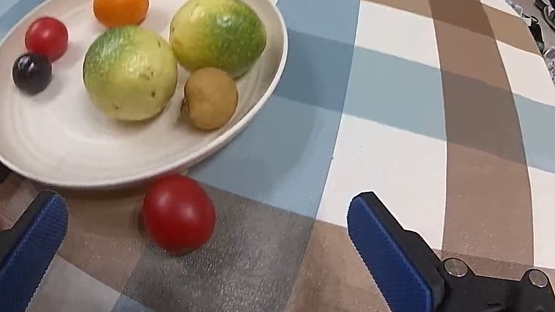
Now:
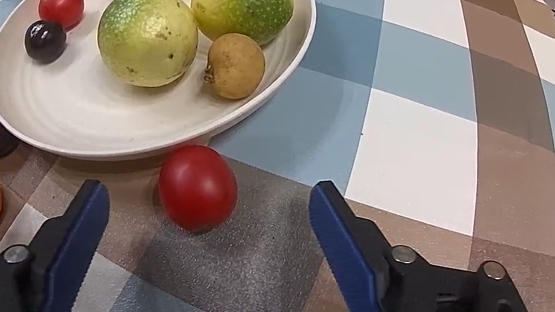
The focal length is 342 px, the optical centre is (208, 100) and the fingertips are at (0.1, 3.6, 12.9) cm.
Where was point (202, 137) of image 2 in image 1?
[182, 167]
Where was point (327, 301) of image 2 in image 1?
out of view
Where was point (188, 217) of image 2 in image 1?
[170, 240]
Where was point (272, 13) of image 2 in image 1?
[245, 47]
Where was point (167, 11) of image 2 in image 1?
[149, 52]
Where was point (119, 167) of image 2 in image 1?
[106, 195]
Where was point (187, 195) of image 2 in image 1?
[169, 220]
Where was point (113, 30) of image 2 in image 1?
[98, 69]
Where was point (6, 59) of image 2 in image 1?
out of view
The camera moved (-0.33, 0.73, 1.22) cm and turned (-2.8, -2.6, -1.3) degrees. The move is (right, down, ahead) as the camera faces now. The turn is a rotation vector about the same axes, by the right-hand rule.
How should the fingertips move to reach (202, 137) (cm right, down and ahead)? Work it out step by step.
Same point in image 1: (182, 167)
Lens distortion: too large to triangulate
Estimated depth ≈ 14.3 cm
Right of the camera = (x - centre x) × depth / focal length = (202 - 208) × 14.3 / 342 = -0.3 cm
Down from the camera = (y - centre y) × depth / focal length = (137 - 100) × 14.3 / 342 = 1.5 cm
Offset = (right, down, depth) - fingertips = (-0.3, 1.5, 14.3) - (0.1, 3.6, 12.9) = (-0.4, -2.1, 1.4) cm
Would closing now pinch that exact spot? no
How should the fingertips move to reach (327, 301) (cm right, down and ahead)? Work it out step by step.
Same point in image 1: out of view, so can't triangulate
Estimated depth ≈ 11.4 cm
Right of the camera ≈ 4.8 cm
Down from the camera ≈ 8.1 cm
Offset = (right, down, depth) - fingertips = (4.8, 8.1, 11.4) - (0.1, 3.6, 12.9) = (4.7, 4.5, -1.5) cm
Would closing now pinch that exact spot? no
